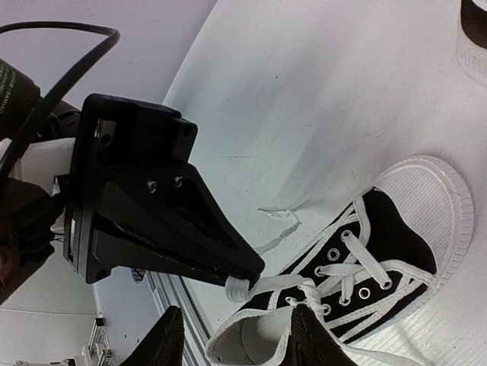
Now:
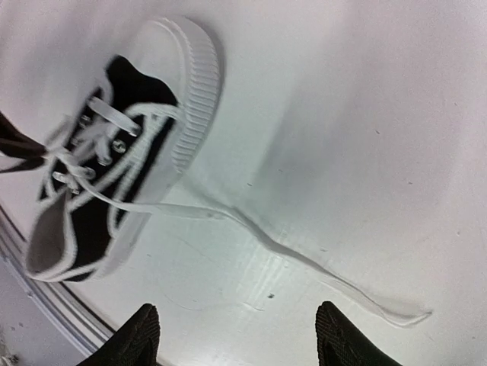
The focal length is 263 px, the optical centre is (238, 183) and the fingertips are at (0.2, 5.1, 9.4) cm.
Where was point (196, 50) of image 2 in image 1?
[464, 219]
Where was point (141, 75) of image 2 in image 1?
[407, 227]
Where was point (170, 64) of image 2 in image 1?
[439, 229]
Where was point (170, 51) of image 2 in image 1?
[443, 215]
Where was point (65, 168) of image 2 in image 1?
[302, 297]
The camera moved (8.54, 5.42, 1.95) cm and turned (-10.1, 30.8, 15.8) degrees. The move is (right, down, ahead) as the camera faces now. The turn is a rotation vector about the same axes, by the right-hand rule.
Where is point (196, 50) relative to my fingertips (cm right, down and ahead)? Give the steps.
In image 1: (464, 219)
Lens distortion: too large to triangulate
Estimated depth ≈ 15.6 cm
Right of the camera ≈ -2.7 cm
Down from the camera ≈ -8.7 cm
Offset = (right, down, depth) - fingertips = (-2.7, -8.7, 15.6) - (0.2, 5.1, 9.4) = (-2.9, -13.8, 6.2) cm
Between the fingers? no
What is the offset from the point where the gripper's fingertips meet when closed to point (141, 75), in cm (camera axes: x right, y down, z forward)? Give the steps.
In image 1: (407, 227)
Lens distortion: too large to triangulate
Estimated depth ≈ 16.1 cm
Right of the camera ≈ -6.6 cm
Down from the camera ≈ -7.4 cm
Offset = (right, down, depth) - fingertips = (-6.6, -7.4, 16.1) - (0.2, 5.1, 9.4) = (-6.8, -12.5, 6.7) cm
Between the fingers? no
